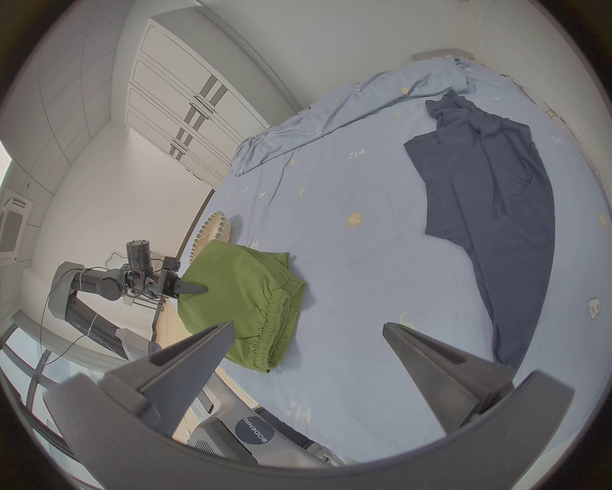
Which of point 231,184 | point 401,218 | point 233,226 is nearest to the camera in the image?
point 401,218

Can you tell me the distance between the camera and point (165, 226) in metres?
2.733

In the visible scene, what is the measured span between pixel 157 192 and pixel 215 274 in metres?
3.698

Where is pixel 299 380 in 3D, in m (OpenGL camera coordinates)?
(-0.011, -0.244, -0.250)

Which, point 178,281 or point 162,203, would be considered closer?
point 178,281

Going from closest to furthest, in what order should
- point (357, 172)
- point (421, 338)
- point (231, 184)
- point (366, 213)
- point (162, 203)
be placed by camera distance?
point (421, 338), point (366, 213), point (357, 172), point (231, 184), point (162, 203)

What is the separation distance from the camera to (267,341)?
0.879 ft

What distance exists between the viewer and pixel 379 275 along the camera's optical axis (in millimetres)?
265

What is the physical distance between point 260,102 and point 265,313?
1.568 metres

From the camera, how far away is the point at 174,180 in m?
2.745

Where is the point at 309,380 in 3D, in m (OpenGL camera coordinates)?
(0.007, -0.236, -0.241)

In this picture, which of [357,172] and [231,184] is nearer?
[357,172]

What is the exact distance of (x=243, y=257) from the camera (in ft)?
1.133

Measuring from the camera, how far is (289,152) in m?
0.718

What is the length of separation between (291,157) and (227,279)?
0.595m

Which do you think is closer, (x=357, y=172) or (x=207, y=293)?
(x=207, y=293)

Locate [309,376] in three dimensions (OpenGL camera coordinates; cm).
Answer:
(0.7, -22.9, -24.5)

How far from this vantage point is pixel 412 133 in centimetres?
35.1

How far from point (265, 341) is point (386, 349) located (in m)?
0.203

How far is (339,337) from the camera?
0.253 m

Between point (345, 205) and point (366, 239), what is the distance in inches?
4.34

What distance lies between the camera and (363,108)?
1.646 feet

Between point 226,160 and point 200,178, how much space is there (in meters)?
0.778
